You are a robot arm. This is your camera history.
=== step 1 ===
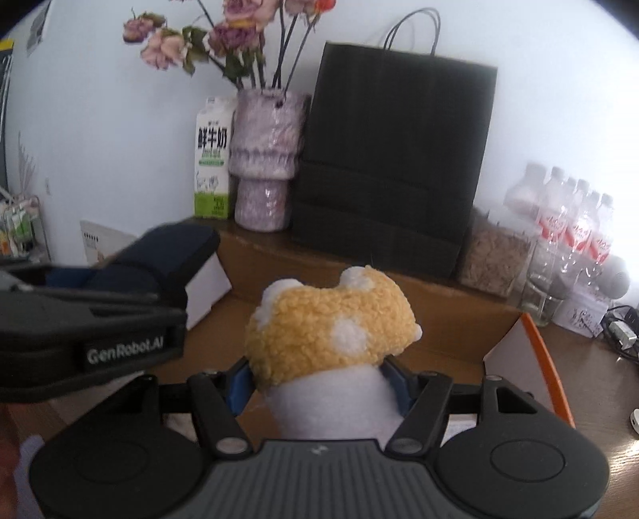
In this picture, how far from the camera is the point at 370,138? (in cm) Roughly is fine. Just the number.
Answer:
38
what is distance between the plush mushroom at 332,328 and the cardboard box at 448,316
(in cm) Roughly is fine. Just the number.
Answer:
18
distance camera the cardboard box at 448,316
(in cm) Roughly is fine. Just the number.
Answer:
26
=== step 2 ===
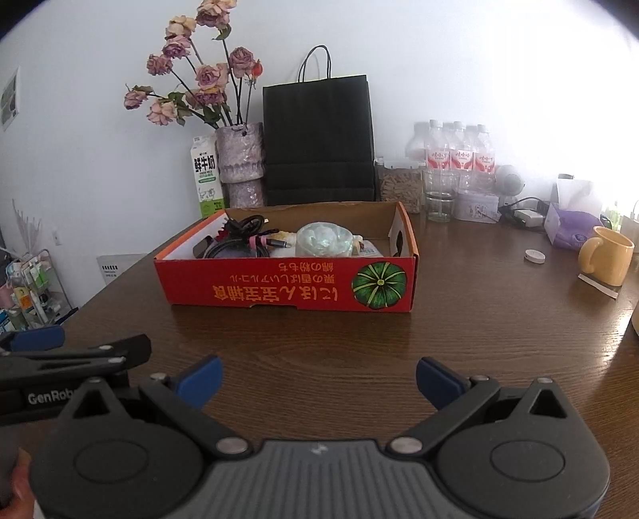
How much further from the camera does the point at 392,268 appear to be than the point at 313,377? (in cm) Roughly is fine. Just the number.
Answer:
4
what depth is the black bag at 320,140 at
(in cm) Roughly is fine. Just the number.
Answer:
62
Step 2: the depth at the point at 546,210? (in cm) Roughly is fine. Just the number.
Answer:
59
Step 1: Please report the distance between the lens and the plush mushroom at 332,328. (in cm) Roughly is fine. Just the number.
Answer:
12
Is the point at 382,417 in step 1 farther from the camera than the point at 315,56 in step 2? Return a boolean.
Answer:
false
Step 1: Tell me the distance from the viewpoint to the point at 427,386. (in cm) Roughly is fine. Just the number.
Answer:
9
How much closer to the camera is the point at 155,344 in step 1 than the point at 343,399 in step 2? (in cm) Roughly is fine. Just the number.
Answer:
14
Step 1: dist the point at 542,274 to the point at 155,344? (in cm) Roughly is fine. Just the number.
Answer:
49
